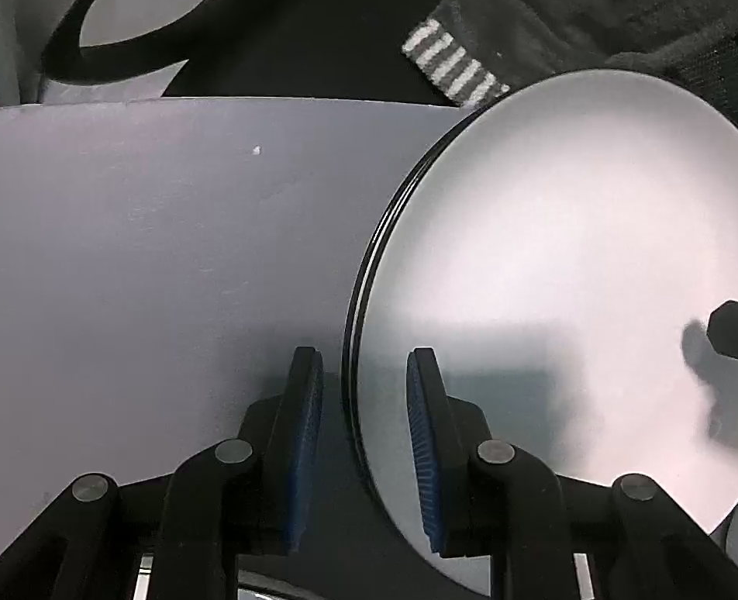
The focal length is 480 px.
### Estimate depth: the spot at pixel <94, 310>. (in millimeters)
Looks like 130 mm.

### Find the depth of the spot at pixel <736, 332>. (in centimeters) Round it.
It's about 11 cm away.

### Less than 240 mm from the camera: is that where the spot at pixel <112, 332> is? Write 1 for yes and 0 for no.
1

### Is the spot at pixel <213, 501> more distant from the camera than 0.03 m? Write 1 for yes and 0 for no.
1

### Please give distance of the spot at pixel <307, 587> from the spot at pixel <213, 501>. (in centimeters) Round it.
It comes to 11 cm.

